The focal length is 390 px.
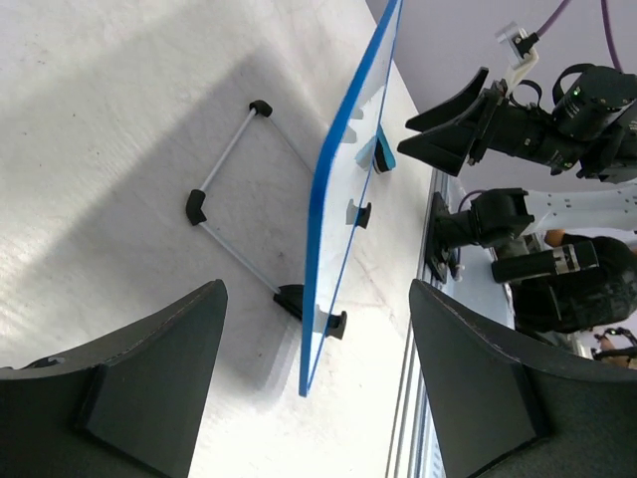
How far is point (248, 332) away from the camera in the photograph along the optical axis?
0.291m

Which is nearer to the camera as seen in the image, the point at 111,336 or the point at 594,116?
the point at 111,336

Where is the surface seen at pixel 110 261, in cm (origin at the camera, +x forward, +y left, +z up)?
(21.9, 11.9, -0.9)

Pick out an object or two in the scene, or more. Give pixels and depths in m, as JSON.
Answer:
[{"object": "thin silver rod stand", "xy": [227, 148], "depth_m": 0.316}]

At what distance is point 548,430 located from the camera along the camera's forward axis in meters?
0.060

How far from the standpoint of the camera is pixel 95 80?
23.6cm

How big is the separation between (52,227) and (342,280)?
0.268 metres

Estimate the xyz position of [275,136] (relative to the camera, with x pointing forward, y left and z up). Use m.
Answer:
(0.377, 0.044, 0.105)

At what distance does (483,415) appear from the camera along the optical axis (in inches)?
3.30

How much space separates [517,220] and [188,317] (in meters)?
0.607

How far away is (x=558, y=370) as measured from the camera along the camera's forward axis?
0.211ft

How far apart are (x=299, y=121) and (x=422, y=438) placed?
0.399 metres

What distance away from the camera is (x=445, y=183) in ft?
2.798

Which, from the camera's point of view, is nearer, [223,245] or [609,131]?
[223,245]

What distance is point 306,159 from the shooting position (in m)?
0.412

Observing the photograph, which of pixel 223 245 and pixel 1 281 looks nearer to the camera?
pixel 1 281

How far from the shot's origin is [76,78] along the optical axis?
8.92 inches

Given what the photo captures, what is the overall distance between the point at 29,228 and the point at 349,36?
555 mm
